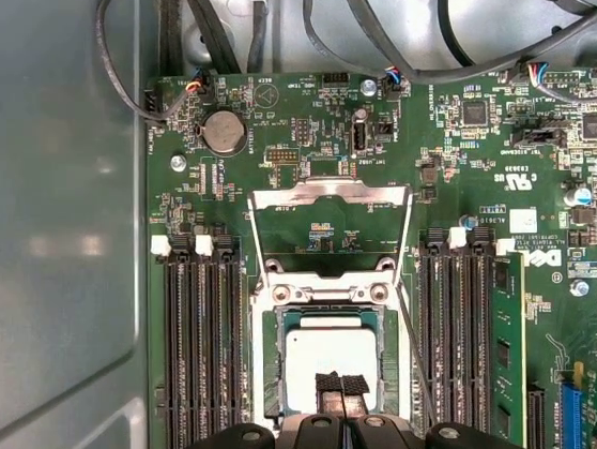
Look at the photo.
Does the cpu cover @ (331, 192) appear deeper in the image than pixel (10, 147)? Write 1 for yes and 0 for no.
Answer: 1
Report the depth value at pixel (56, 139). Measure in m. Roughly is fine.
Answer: The depth is 0.15 m.
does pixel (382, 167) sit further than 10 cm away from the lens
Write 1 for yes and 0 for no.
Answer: 1
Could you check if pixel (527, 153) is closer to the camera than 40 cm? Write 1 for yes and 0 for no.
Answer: 1
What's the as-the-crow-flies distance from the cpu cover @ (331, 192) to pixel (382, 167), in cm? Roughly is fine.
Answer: 3 cm
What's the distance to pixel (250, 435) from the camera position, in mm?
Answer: Around 103 mm.
